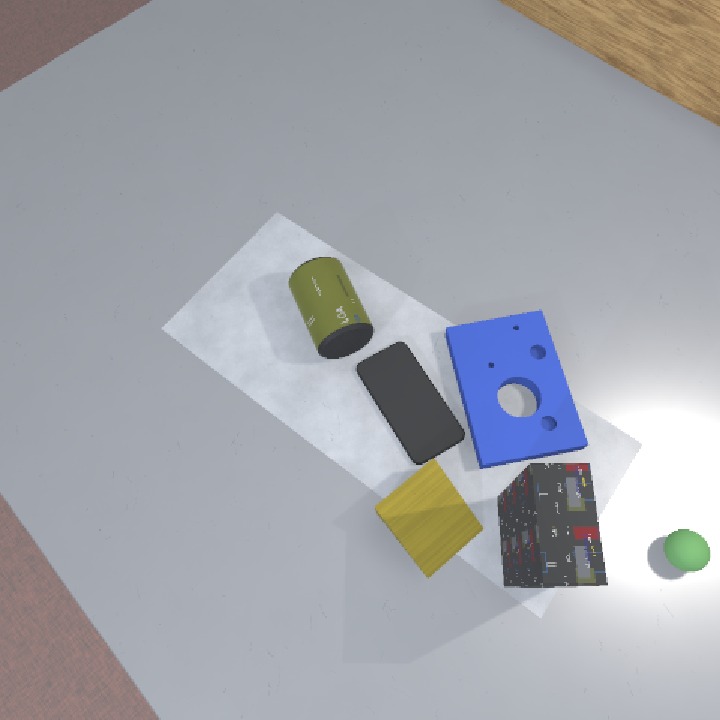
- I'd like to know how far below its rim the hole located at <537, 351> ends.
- 11 mm
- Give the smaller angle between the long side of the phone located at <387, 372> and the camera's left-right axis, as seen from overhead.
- 61°
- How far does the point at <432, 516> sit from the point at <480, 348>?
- 209 mm
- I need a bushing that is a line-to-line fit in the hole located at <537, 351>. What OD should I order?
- 20 mm
